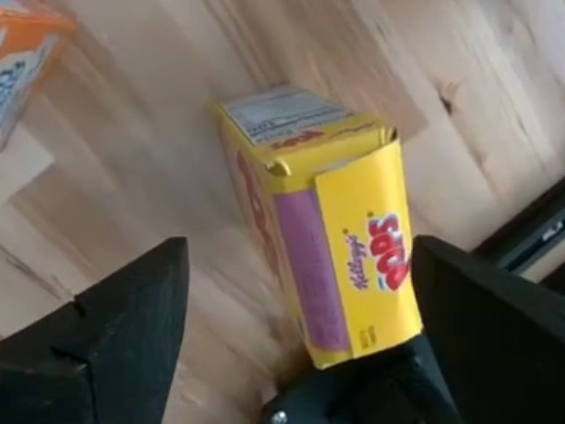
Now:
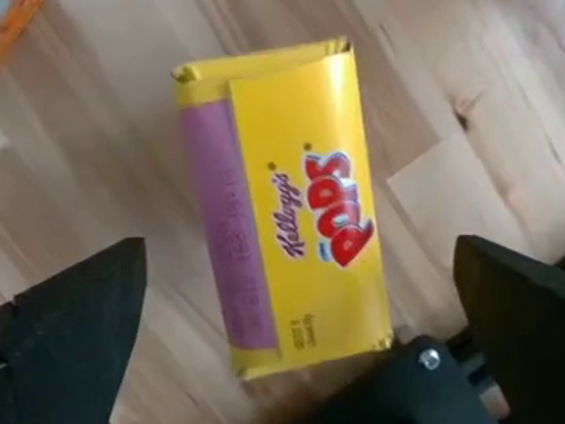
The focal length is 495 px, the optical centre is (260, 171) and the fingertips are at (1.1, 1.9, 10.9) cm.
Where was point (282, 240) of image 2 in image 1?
[353, 280]
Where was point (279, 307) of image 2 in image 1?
[351, 323]
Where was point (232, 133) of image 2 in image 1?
[317, 212]
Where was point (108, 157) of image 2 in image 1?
[146, 164]
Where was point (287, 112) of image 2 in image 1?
[355, 192]
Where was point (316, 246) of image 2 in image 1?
[376, 280]
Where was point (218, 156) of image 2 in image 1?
[306, 228]
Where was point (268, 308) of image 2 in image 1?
[344, 324]
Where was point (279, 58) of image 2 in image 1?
[347, 148]
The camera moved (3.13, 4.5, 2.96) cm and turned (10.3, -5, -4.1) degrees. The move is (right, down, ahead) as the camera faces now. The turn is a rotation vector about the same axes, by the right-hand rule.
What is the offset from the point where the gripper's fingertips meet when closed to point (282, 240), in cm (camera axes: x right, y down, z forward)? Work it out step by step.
Same point in image 1: (353, 280)
Lens distortion: small
Corrected for the turn = (353, 280) rotated by (-10.3, 5, 4.1) degrees = (394, 390)
Shift in y = 390 - 240 = 150 px
Pixels from centre = 390 - 171 = 219 px
Depth = (focal length · move down - pixels from centre · move ahead) / shift = (495 · 4.5 - 219 · 2.96) / 150 = (2227.5 - 648.24) / 150 = 1579.26 / 150 = 10.5 cm
Right of the camera = (x - centre x) · depth / focal length = (282 - 260) · 10.5 / 495 = 0.5 cm
Down from the camera = (y - centre y) · depth / focal length = (240 - 171) · 10.5 / 495 = 1.5 cm
Offset = (right, down, depth) - fingertips = (0.5, 1.5, 10.5) - (1.1, 1.9, 10.9) = (-0.6, -0.4, -0.4) cm
Between the fingers? yes
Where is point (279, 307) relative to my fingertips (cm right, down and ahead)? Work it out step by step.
Same point in image 1: (351, 323)
Lens distortion: small
Corrected for the turn = (351, 323) rotated by (-10.3, 5, 4.1) degrees = (390, 440)
Shift in y = 440 - 307 = 133 px
Pixels from centre = 440 - 171 = 269 px
Depth = (focal length · move down - pixels from centre · move ahead) / shift = (495 · 4.5 - 269 · 2.96) / 133 = (2227.5 - 796.24) / 133 = 1431.26 / 133 = 10.8 cm
Right of the camera = (x - centre x) · depth / focal length = (279 - 260) · 10.8 / 495 = 0.4 cm
Down from the camera = (y - centre y) · depth / focal length = (307 - 171) · 10.8 / 495 = 3.0 cm
Offset = (right, down, depth) - fingertips = (0.4, 3.0, 10.8) - (1.1, 1.9, 10.9) = (-0.7, 1.1, -0.1) cm
Between the fingers? maybe
